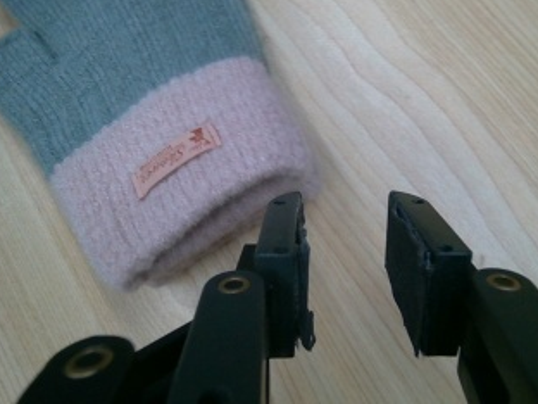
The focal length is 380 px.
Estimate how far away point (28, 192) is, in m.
0.154
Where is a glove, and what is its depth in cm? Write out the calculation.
Position in the image: (125, 80)
Edge pixels: (38, 160), (254, 34)
Size in pixels = √((254 − 38)² + (160 − 34)²) = 250 px
Actual size ≈ 10.5 cm
Depth = focal length × actual size ÷ size in pixels = 380 × 10.5 ÷ 250 = 16.0 cm
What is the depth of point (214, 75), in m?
0.150
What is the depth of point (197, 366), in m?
0.051
